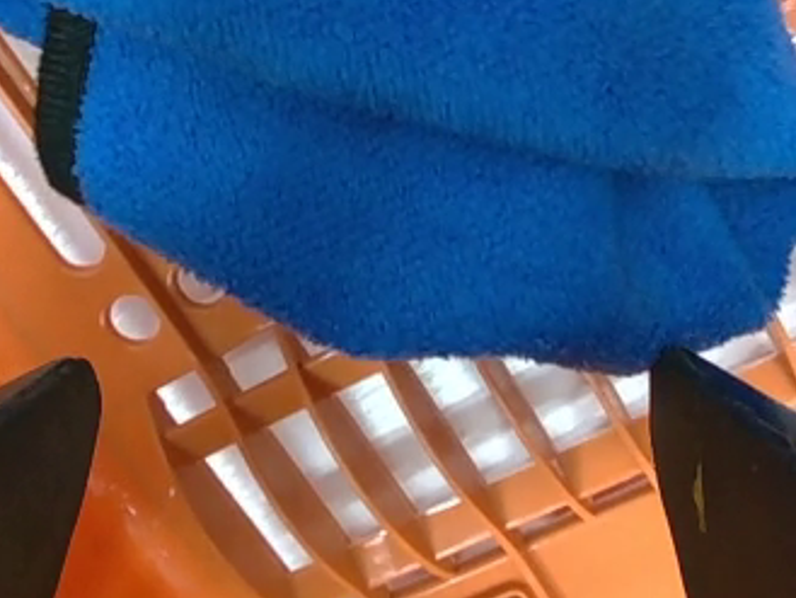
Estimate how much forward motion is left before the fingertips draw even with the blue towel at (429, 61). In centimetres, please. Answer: About 1 cm along the axis.
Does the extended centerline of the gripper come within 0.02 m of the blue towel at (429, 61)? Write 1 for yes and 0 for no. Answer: 0
